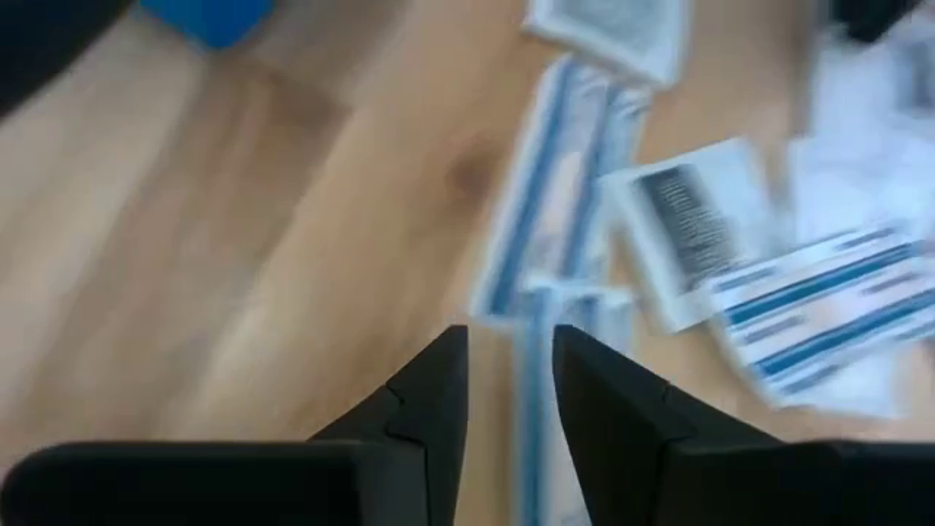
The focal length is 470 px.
**how far is the blue-printed packet at pixel x=826, y=306 off the gripper centerline, left or right?**
9.0 cm right

